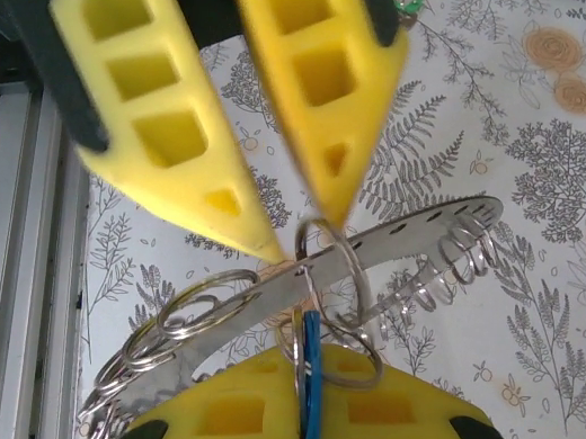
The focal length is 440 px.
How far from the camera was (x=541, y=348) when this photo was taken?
0.227 m

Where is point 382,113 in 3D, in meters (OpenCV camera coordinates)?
(0.017, -0.020, 0.080)

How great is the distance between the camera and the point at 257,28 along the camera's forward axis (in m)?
0.075

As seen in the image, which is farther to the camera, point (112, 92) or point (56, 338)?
point (56, 338)

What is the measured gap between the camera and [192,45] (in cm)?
7.6

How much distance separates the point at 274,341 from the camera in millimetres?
234

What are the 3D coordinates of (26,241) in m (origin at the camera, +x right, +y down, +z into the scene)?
(-0.158, 0.013, 0.262)

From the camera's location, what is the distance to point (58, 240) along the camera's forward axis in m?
0.264

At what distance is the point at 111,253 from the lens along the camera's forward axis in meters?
0.255

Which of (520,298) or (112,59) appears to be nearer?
(112,59)

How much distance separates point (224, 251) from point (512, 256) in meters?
0.163

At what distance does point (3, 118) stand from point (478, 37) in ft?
1.096

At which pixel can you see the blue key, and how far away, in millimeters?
(311, 404), 67 millimeters

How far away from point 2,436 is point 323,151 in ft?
0.786

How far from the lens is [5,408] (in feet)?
0.751

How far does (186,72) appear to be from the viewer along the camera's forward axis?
0.247ft

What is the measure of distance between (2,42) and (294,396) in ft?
1.137

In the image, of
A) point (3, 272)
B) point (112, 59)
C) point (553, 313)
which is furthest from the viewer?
point (3, 272)
